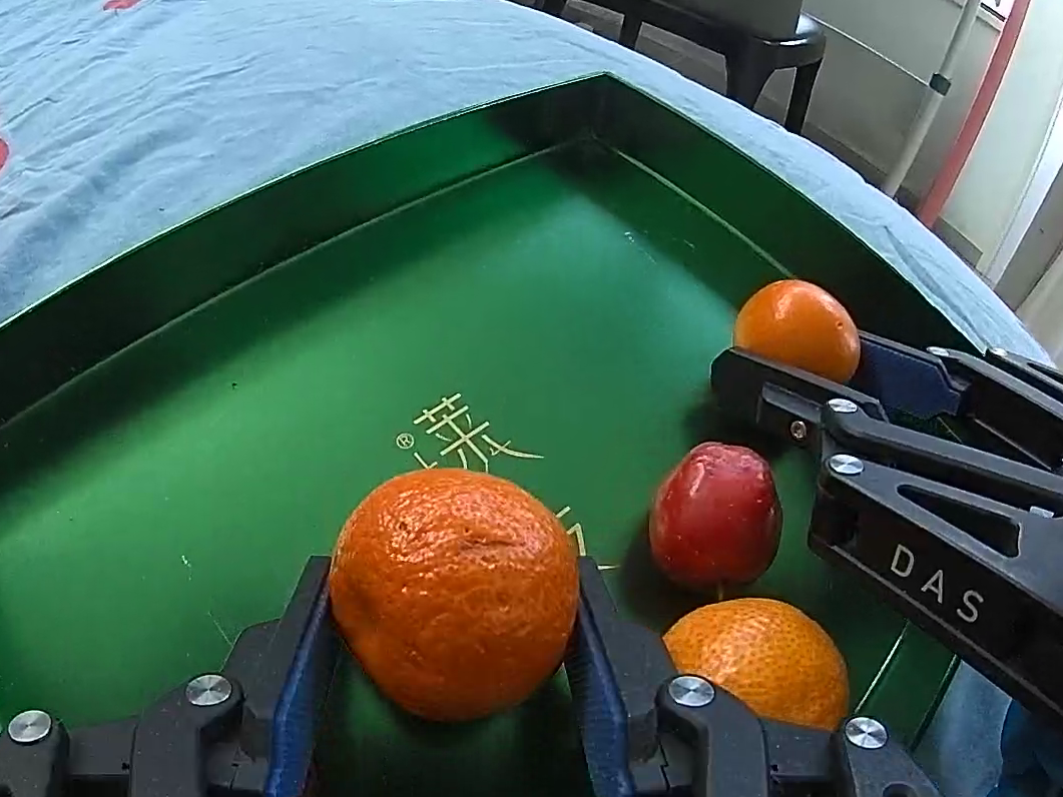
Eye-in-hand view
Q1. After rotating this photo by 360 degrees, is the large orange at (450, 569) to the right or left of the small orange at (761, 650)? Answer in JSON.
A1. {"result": "left"}

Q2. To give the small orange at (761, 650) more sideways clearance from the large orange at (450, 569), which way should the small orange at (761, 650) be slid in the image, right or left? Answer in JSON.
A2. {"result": "right"}

